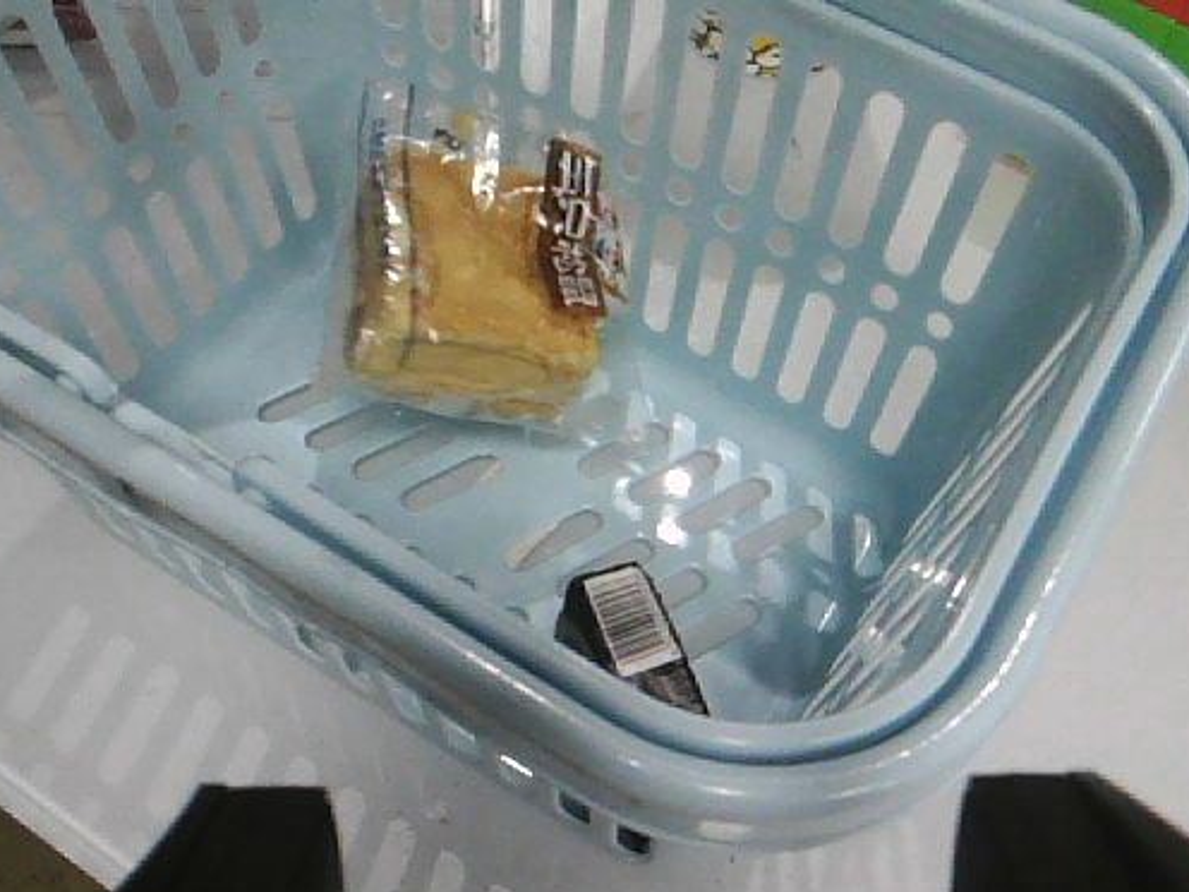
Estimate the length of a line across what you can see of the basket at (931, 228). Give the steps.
True size ≈ 22.4 cm
Edges: (1, 426), (1142, 426)
Apparent size = 1142 − 1 = 1141 px
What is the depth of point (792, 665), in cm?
40.3
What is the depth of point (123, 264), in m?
0.387
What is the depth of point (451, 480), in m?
0.430
